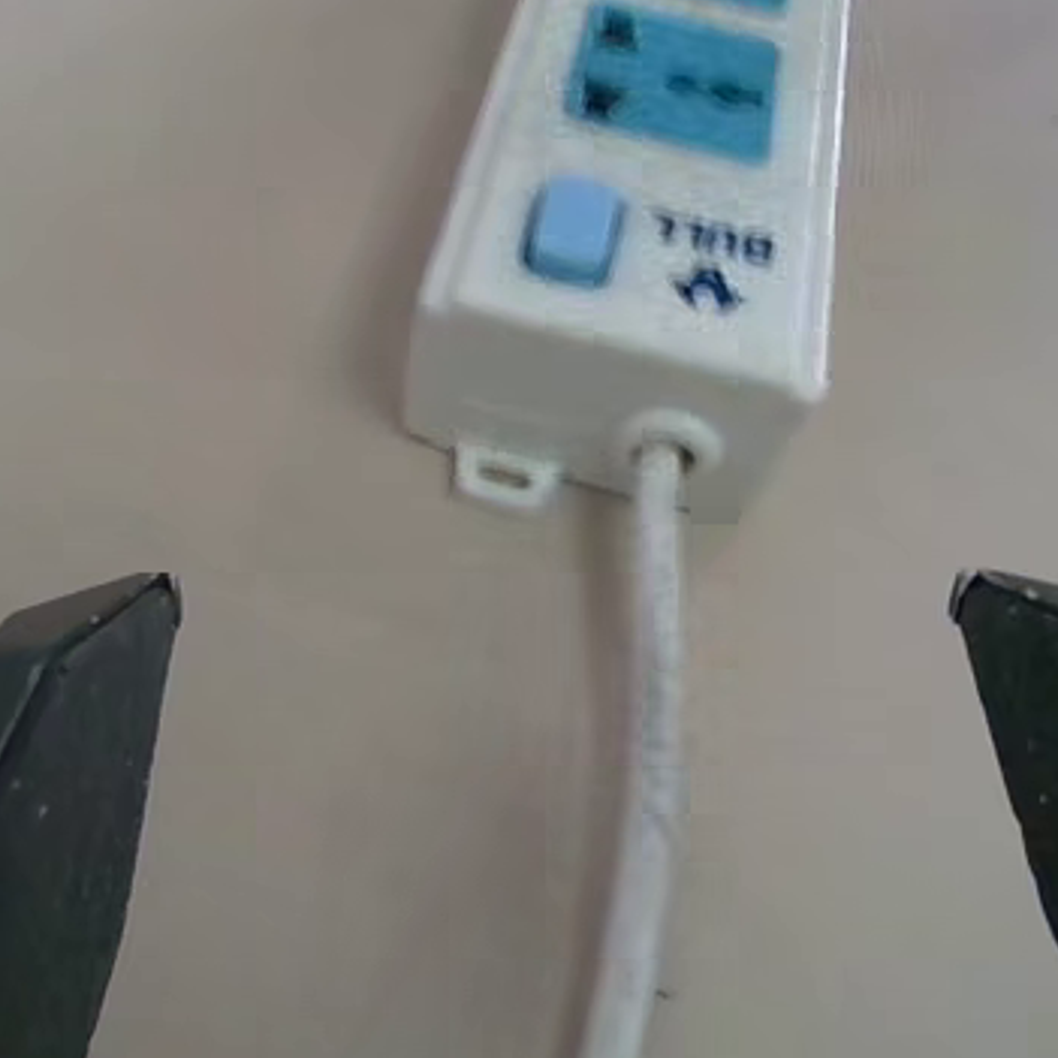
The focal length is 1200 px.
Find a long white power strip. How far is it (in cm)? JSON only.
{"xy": [625, 290], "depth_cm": 16.9}
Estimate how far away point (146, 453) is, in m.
0.19
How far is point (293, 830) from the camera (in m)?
0.16
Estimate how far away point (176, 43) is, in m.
0.24
